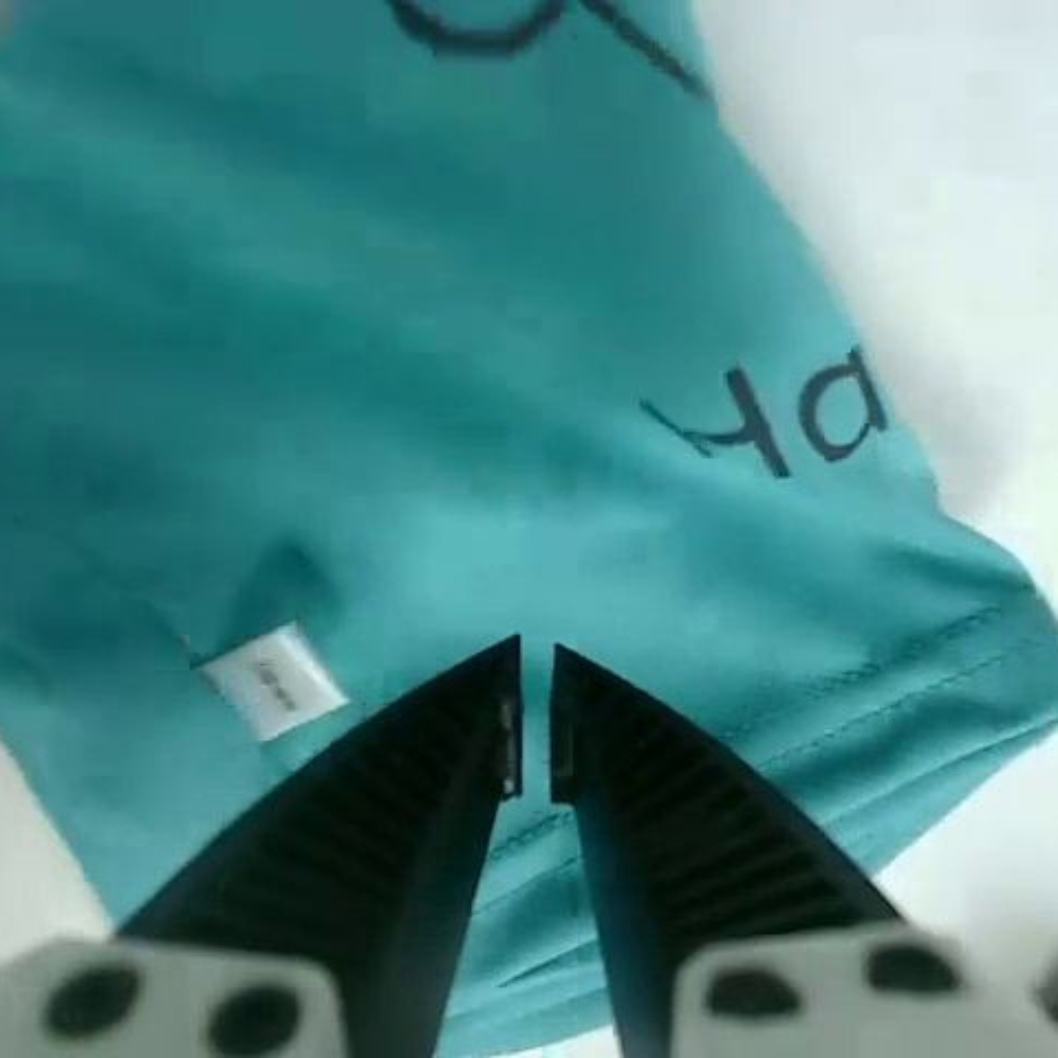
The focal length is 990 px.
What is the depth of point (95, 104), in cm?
13.9
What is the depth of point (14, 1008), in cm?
6.9
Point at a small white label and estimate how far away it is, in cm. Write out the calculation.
Position in the image: (272, 675)
Endpoints: (246, 645), (302, 724)
Span in pixels = √((302 − 246)² + (724 − 645)²) = 97 px
Physical span ≈ 1.7 cm
Distance from the camera = focal length × physical span ÷ span in pixels = 990 × 1.7 ÷ 97 = 17.4 cm
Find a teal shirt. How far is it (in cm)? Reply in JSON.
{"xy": [424, 331], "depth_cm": 15.5}
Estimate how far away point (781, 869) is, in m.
0.09
